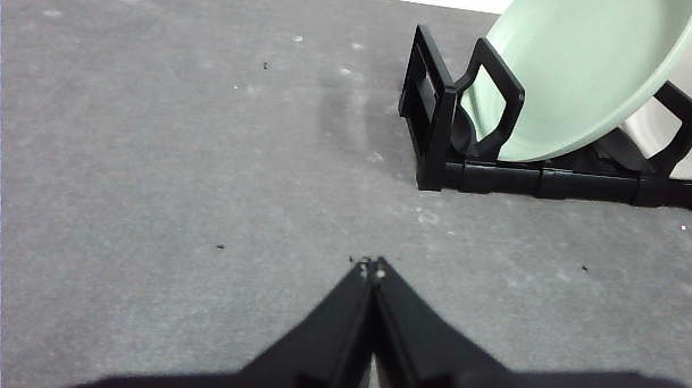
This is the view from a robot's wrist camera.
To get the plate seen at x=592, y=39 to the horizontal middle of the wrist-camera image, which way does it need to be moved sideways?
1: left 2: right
1
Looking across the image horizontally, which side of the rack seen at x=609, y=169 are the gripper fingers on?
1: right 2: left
2
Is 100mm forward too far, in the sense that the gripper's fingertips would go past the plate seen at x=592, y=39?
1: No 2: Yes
1
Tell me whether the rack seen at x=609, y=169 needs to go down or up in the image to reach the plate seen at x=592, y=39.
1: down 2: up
2
